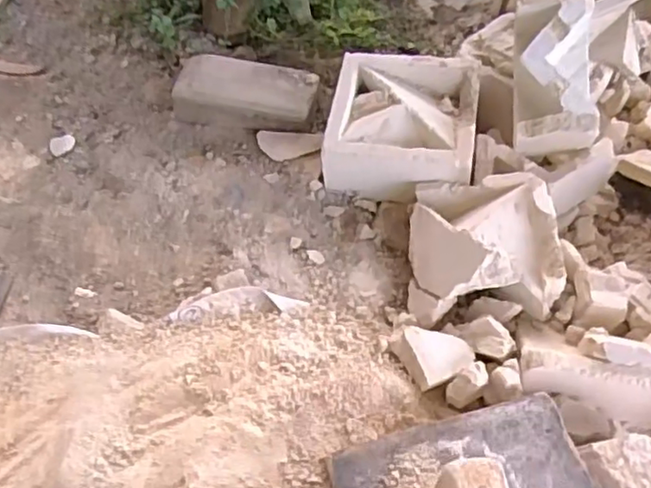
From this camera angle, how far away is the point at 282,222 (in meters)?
0.874

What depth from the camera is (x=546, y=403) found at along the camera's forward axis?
66.6 cm

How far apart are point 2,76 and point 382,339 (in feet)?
2.501

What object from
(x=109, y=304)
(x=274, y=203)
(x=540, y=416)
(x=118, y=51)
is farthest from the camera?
(x=118, y=51)

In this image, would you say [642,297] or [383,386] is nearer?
[383,386]

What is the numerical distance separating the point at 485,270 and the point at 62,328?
0.500 meters

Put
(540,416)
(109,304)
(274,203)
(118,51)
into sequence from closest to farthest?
(540,416) → (109,304) → (274,203) → (118,51)

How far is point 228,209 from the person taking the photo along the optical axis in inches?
34.78

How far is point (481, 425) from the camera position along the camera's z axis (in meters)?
0.648

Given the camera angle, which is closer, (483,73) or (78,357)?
(78,357)

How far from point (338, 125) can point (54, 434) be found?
20.12 inches

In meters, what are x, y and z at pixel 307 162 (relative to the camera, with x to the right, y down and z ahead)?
(-0.025, -0.117, 0.925)

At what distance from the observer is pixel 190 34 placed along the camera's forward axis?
1084 mm

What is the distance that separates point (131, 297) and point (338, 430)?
31.7 cm

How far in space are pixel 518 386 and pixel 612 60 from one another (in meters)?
0.579

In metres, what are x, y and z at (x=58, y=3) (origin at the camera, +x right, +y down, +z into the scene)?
(-0.484, -0.436, 1.165)

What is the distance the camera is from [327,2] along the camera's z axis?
1.091 metres

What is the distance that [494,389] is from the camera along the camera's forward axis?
2.294ft

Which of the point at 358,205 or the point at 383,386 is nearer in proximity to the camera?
the point at 383,386

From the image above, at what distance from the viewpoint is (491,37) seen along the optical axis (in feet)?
3.154

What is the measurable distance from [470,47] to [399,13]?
281 millimetres

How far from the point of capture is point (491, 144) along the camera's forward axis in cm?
89.2

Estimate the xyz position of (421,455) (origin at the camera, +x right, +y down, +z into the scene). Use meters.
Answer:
(0.094, 0.207, 0.628)
